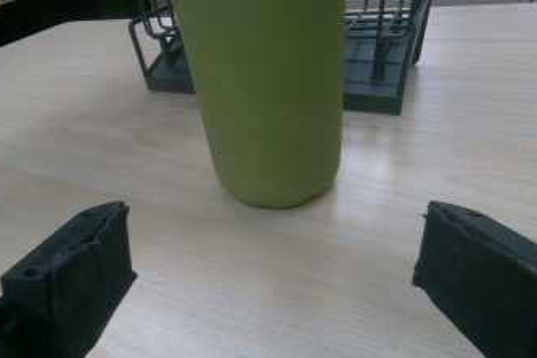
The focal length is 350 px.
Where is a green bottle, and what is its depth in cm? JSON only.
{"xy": [266, 97], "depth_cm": 14.6}
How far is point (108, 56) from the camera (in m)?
0.45
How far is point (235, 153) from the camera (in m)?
0.17
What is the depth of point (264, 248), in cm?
16.8
